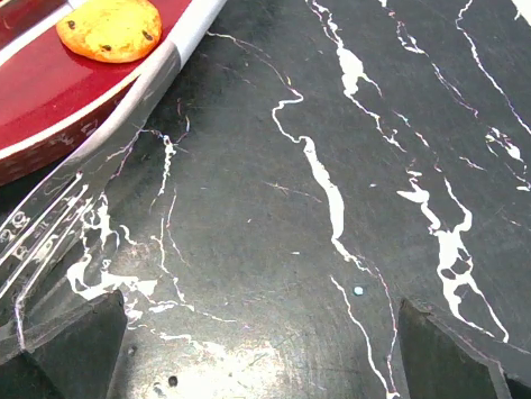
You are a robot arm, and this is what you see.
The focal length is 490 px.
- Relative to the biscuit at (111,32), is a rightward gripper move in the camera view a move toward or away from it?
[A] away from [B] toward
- A
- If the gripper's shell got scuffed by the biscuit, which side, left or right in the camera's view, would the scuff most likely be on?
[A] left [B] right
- A
